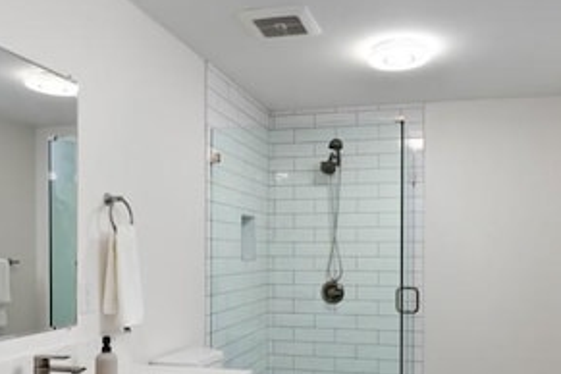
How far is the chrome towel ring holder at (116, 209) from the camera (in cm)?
240.6
